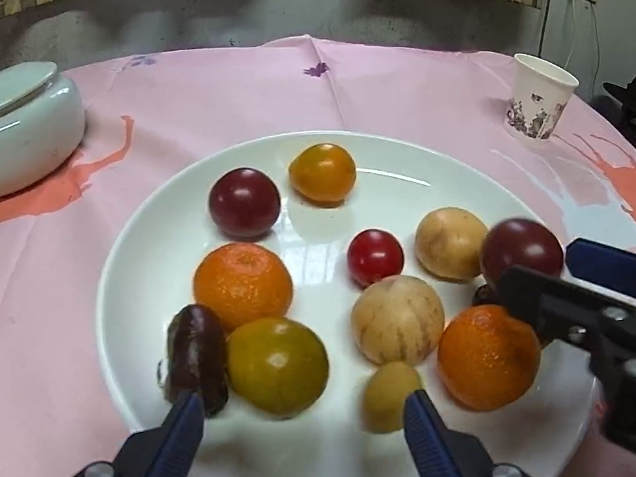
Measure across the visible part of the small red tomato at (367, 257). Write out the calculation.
Real span ≈ 2.9 cm
Edges: (348, 265), (400, 244)
Apparent span = √((400 - 348)² + (265 - 244)²) = 56 px
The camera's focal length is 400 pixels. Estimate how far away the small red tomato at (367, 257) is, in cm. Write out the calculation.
Distance = focal length × real span / apparent span = 400 × 2.9 / 56 = 20.7 cm
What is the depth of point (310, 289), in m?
0.21
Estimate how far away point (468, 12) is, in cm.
78.4
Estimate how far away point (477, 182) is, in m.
0.25
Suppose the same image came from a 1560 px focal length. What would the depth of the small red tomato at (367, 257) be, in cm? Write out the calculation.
Distance = focal length × real span / apparent span = 1560 × 2.9 / 56 = 80.8 cm
